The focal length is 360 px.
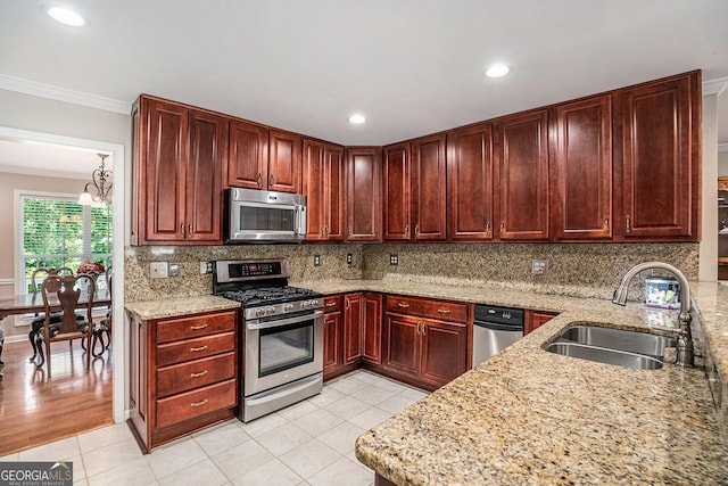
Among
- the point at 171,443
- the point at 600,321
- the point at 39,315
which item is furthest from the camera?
the point at 39,315

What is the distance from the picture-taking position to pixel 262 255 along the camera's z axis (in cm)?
354

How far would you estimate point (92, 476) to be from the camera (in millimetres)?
2066

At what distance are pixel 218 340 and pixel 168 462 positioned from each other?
2.54 ft

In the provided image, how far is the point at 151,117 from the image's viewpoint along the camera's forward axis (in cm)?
260

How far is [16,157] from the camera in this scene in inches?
186

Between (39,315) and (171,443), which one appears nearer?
(171,443)

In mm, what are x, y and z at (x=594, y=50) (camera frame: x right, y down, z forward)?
(1288, -1075, 1985)

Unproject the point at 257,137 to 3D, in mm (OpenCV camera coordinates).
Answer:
(-962, -957, 3211)

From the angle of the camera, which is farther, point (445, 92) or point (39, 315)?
point (39, 315)

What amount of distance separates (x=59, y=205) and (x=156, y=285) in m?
4.30

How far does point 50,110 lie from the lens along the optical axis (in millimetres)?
2490

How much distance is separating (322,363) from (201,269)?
1.37 metres

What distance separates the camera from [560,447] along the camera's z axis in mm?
739

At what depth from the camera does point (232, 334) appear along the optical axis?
8.76 feet

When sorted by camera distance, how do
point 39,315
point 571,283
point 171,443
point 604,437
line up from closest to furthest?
point 604,437 < point 171,443 < point 571,283 < point 39,315

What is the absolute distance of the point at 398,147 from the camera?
12.5ft

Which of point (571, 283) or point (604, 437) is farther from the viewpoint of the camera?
point (571, 283)

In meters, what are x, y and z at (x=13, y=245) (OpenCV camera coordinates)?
(-5.11, 0.03, 5.17)

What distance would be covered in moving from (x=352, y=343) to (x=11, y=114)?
315cm

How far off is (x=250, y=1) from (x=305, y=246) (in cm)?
263

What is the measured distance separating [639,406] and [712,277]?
6.94ft

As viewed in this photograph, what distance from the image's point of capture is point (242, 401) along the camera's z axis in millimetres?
2701
